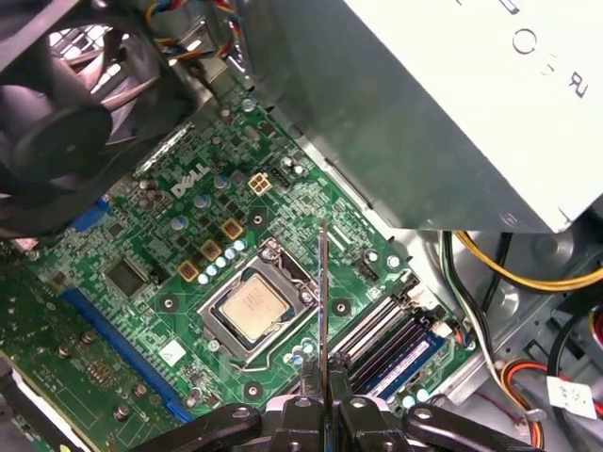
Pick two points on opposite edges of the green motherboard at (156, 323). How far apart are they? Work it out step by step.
Actual size ≈ 18.0 cm
Edges: (57, 408), (329, 178)
Apparent size = √((329 − 57)² + (408 − 178)²) = 356 px
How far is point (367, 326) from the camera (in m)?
0.230
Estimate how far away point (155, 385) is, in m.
0.218
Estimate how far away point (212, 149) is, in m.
0.230
